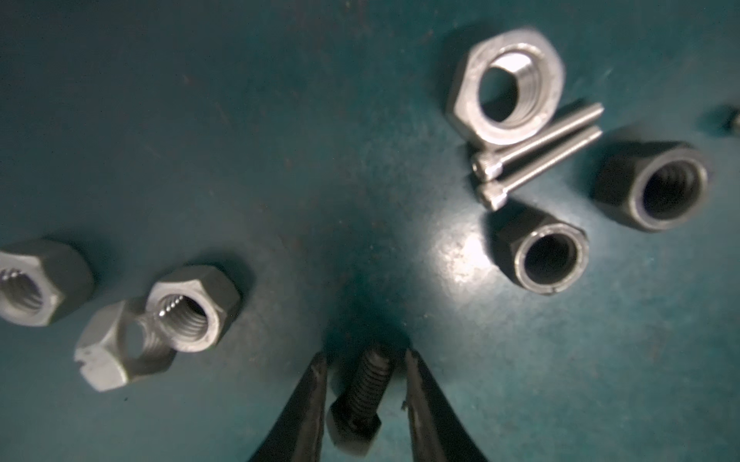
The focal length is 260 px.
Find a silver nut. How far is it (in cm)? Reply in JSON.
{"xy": [109, 368], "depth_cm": 7.6}
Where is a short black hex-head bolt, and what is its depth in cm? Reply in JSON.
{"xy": [353, 422], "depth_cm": 9.0}
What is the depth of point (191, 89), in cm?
7.5
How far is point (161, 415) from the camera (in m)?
0.108
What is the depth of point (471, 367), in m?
0.096
